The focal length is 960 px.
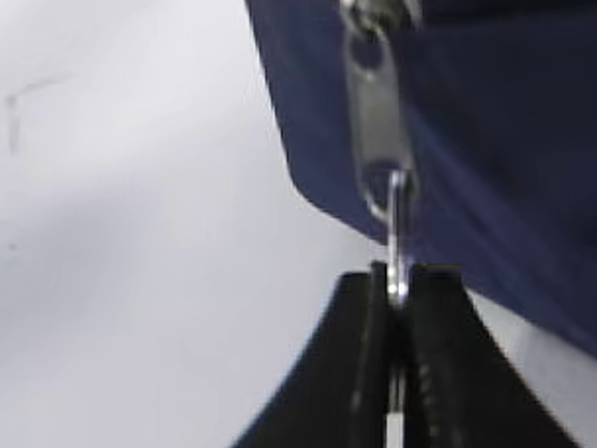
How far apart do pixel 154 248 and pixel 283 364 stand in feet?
0.19

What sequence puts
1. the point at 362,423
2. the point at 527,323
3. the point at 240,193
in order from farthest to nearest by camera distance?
the point at 240,193 → the point at 527,323 → the point at 362,423

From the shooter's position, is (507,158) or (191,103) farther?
(191,103)

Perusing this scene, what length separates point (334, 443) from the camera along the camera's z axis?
0.270 feet

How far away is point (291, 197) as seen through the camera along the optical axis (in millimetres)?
252

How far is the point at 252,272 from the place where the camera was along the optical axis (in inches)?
9.43

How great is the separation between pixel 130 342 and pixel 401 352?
0.460 feet

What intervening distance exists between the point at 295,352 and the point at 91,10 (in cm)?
18.6

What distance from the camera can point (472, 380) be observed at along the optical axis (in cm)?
9.1

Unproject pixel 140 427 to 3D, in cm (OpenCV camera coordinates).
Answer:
(-3.4, 4.4, 22.1)

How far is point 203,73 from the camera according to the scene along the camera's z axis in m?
0.30

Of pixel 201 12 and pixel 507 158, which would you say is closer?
pixel 507 158

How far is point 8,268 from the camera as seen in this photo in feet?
0.90

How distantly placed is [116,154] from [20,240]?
0.04m

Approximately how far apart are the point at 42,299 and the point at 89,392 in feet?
0.12

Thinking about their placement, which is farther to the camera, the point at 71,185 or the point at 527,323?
the point at 71,185

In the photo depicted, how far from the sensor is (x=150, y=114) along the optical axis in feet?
0.98

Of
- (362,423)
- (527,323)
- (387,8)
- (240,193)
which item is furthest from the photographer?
(240,193)

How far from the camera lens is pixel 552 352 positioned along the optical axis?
195 millimetres

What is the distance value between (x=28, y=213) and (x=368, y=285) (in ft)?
0.64

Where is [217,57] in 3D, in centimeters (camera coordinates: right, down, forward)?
(-2.6, -5.3, 30.7)

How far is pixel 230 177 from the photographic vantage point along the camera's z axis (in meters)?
0.27

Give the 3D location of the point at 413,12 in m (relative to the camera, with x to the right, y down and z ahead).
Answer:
(0.015, -0.028, 0.124)
